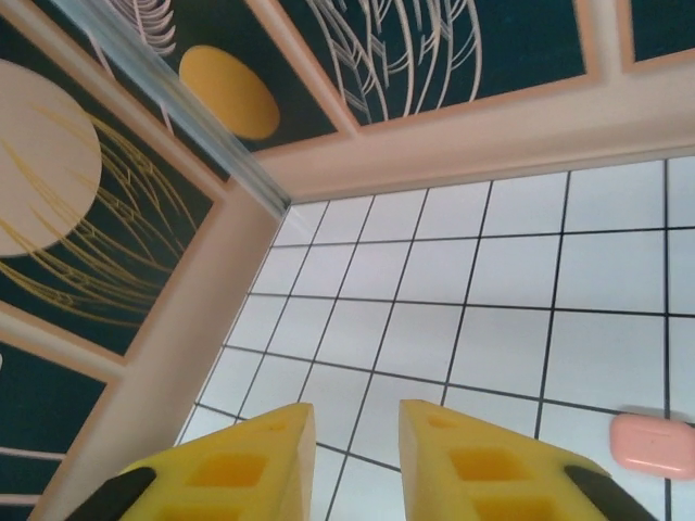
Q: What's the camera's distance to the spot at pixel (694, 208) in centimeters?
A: 44.0
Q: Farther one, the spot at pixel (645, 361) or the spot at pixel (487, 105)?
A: spot at pixel (487, 105)
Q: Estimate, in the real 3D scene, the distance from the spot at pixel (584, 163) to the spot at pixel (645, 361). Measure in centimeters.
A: 26.8
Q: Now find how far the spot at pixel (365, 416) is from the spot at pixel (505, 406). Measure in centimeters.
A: 16.3
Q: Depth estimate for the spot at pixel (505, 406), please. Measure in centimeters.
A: 43.3
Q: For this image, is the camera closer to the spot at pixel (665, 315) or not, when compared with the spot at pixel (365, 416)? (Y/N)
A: Y
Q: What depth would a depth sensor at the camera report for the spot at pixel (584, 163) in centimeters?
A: 54.1
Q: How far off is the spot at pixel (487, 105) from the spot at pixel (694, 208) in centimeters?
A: 25.5
